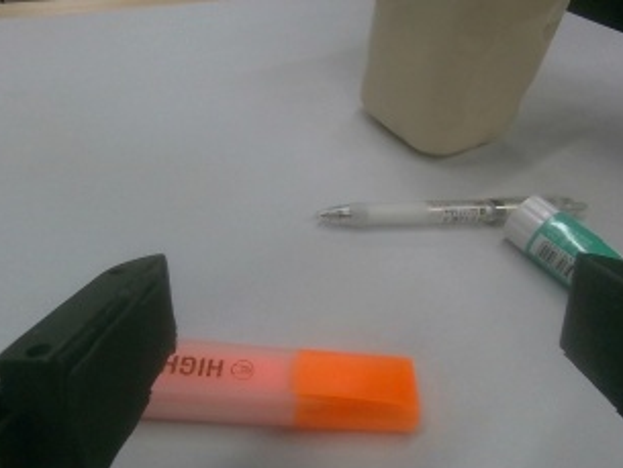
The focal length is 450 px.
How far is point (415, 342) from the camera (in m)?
0.17
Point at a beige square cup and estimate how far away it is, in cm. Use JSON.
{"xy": [456, 56], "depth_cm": 21.8}
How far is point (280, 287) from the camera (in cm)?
18.5
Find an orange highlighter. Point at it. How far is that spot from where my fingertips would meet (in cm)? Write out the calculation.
Where the fingertips would meet: pixel (362, 274), depth: about 11.4 cm
Orange highlighter: pixel (305, 389), depth: about 13.9 cm
Forward = object depth - fingertip depth = 13.9 - 11.4 = 2.5 cm
Right of the fingertips: about -1.6 cm
Down from the fingertips: about 3.8 cm
Distance = sqrt(forward^2 + right^2 + down^2) = sqrt(2.5^2 + (-1.6)^2 + 3.8^2) = 4.8 cm
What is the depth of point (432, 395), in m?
0.16
